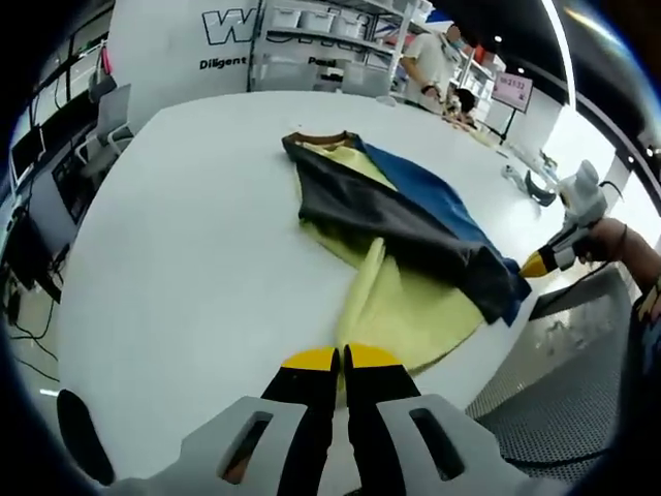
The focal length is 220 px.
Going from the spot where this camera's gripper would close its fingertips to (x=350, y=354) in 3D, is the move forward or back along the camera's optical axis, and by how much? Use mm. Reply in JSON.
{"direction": "back", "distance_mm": 29}

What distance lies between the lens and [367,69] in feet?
5.809

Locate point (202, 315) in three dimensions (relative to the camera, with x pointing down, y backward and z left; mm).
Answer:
(57, -154, 112)

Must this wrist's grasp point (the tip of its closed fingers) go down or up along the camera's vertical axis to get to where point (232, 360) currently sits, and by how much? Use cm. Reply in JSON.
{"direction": "down", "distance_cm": 3.5}

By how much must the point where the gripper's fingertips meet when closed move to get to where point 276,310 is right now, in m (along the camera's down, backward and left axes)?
(0.002, -0.048, 0.047)

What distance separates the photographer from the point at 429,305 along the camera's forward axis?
0.194 metres

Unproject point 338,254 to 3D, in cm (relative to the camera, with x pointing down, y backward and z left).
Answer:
(0.7, -22.3, -0.2)

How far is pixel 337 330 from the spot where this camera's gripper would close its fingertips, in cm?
4.1

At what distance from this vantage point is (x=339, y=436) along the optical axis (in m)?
0.113

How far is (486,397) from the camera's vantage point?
0.136 metres

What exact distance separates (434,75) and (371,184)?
1432 mm

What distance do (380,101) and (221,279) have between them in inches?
47.10

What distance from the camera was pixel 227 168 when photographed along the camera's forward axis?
0.299m

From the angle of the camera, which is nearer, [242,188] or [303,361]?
[303,361]

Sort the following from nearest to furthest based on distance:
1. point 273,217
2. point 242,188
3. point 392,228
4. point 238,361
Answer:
point 238,361
point 392,228
point 273,217
point 242,188

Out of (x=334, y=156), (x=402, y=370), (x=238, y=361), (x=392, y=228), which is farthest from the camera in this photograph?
(x=334, y=156)

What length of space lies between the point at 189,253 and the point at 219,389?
13.7 centimetres

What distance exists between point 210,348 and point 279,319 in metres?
0.064

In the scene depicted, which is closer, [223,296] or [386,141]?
[223,296]

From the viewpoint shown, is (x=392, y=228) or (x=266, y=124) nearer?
(x=392, y=228)

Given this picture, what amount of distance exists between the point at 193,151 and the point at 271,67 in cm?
176.4

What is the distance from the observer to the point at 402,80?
250.5 cm

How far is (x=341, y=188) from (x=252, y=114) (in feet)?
1.505

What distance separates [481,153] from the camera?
75.4 centimetres

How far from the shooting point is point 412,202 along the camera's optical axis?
27.0 cm

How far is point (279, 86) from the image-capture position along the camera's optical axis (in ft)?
4.941

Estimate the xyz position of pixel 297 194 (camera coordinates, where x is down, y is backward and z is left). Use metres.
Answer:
(-0.069, -0.280, 0.050)
